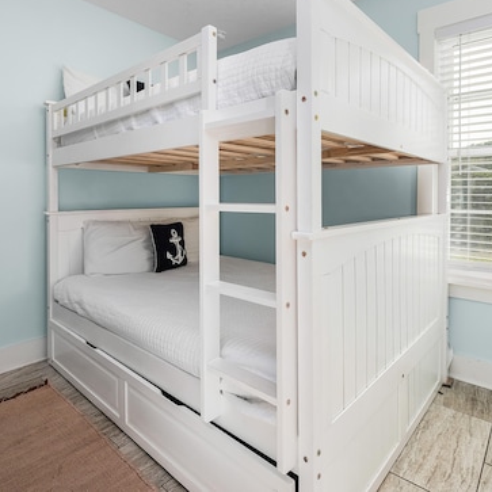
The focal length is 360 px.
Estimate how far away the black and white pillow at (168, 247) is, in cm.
249.0
